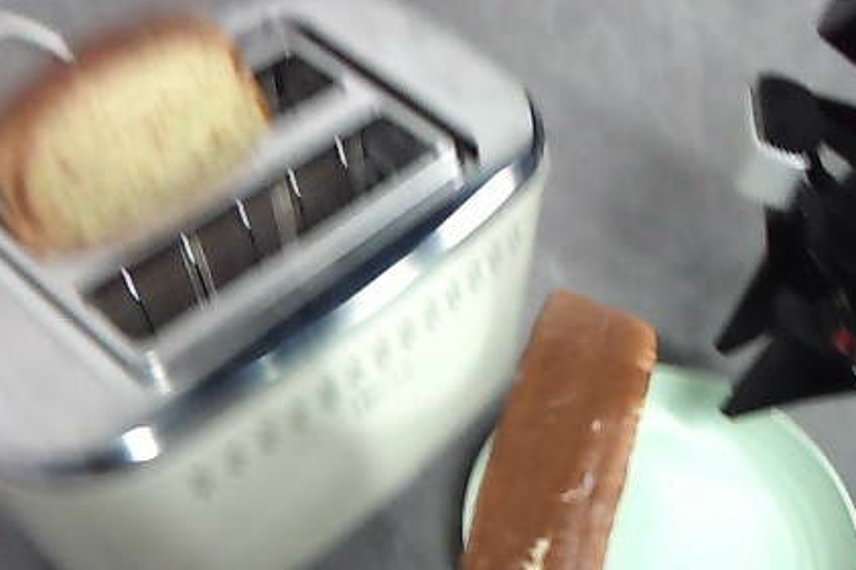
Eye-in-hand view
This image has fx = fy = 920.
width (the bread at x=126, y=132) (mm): 58
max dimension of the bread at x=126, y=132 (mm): 101
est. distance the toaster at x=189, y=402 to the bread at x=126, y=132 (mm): 108
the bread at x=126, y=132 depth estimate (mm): 326
